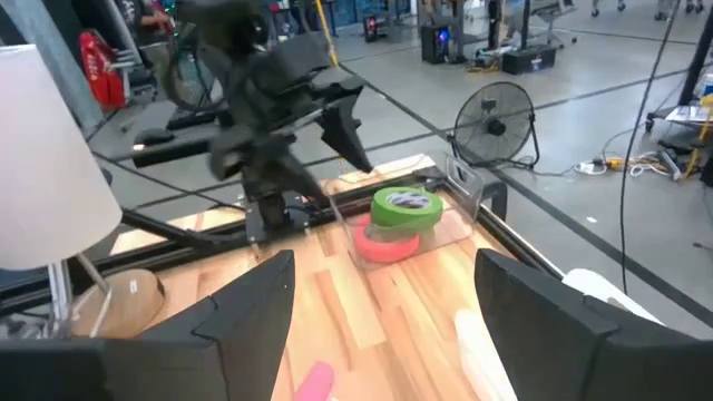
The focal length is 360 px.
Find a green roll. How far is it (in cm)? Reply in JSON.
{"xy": [407, 207], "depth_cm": 61.5}
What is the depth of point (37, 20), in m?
3.813
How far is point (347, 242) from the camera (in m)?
0.685
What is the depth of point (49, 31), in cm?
393.3
